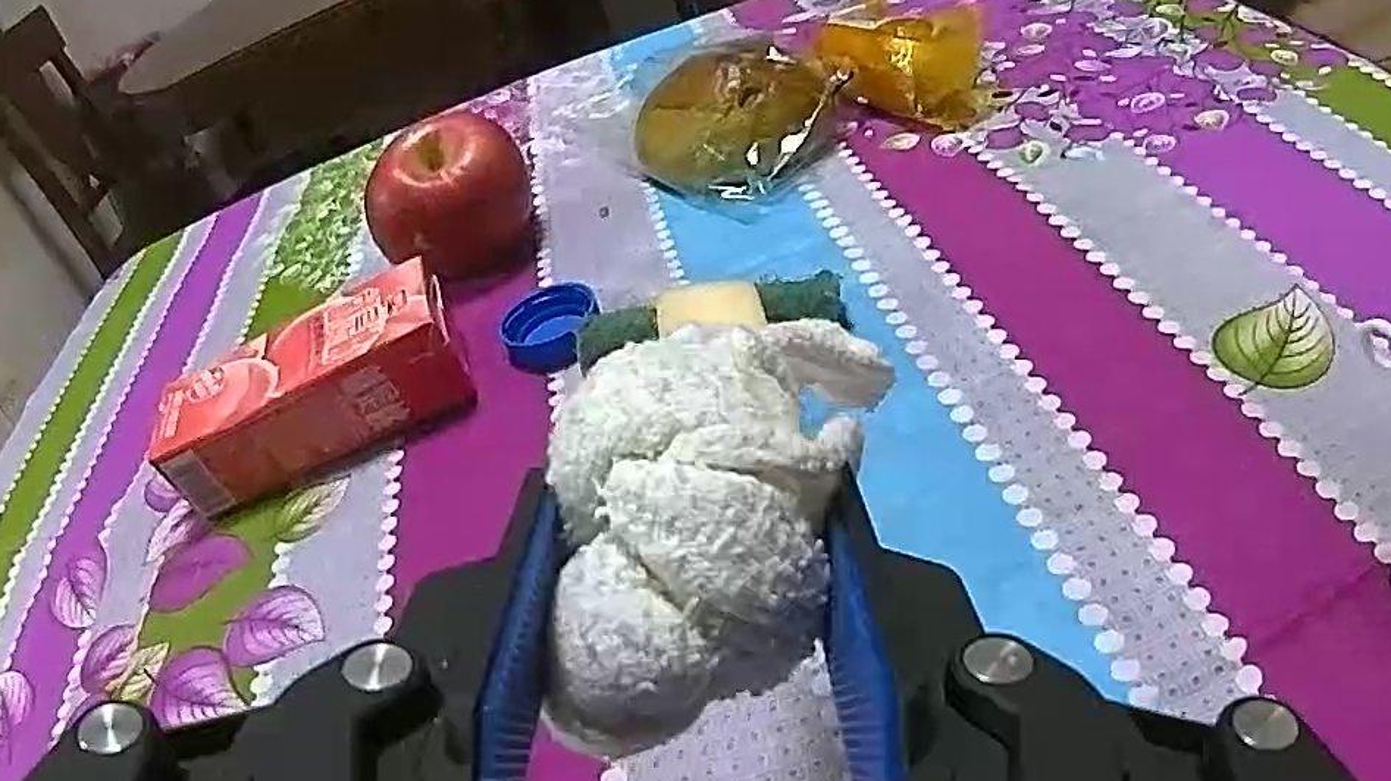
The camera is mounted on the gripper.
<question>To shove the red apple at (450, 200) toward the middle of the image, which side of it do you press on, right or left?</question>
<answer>left</answer>
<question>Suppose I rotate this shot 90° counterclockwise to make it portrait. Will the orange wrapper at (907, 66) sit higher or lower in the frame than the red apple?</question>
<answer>higher</answer>
